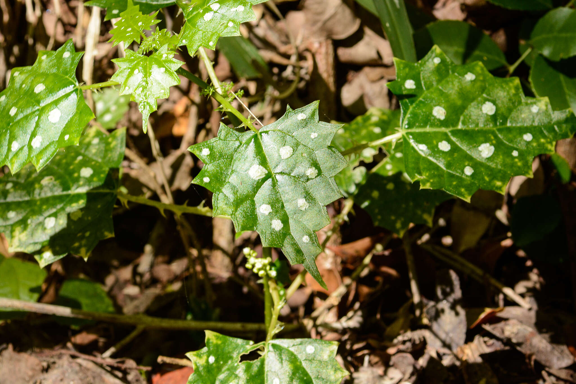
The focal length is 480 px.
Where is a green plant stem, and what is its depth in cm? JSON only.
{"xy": [166, 205], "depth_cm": 30.2}
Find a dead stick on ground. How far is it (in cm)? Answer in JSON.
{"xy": [474, 271], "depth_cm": 38.8}
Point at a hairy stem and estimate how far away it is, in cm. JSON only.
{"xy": [373, 143], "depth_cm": 29.9}
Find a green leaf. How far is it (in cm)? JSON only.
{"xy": [275, 181], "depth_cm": 25.3}
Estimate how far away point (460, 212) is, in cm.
40.3
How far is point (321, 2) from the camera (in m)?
0.426
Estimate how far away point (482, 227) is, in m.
0.402
